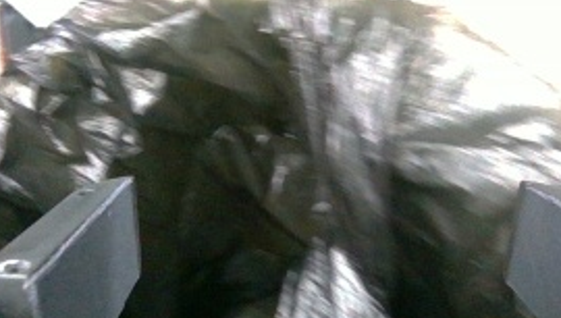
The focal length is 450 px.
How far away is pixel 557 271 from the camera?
83mm

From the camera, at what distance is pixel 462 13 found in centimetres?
41.0

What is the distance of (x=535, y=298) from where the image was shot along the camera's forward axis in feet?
0.293

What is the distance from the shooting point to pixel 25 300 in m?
0.061

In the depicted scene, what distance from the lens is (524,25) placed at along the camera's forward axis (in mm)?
407

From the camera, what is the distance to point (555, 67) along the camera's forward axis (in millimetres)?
390

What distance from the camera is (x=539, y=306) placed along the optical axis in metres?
0.088

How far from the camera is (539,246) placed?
0.289 feet
